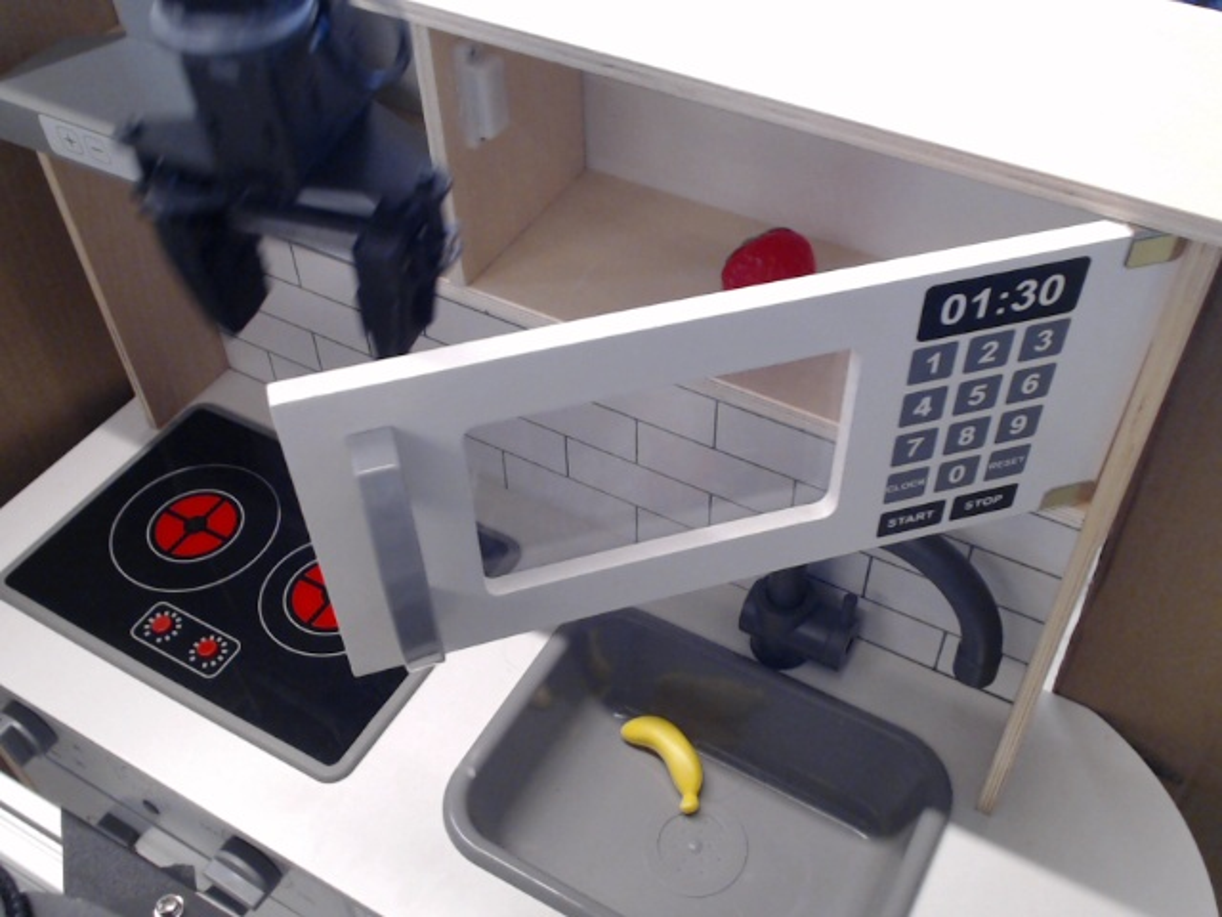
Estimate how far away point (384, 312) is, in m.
0.34
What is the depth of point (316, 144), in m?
0.32
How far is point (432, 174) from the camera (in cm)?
31.8
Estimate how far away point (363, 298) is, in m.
0.34
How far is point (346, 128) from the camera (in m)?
0.33
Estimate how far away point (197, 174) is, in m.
0.34
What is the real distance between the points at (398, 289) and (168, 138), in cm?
7.9
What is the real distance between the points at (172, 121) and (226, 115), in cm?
4.3
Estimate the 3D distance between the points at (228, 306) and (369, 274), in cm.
6.7
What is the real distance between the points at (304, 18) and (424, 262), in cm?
7.2
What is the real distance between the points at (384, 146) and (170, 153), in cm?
6.0
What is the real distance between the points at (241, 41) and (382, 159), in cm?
5.4
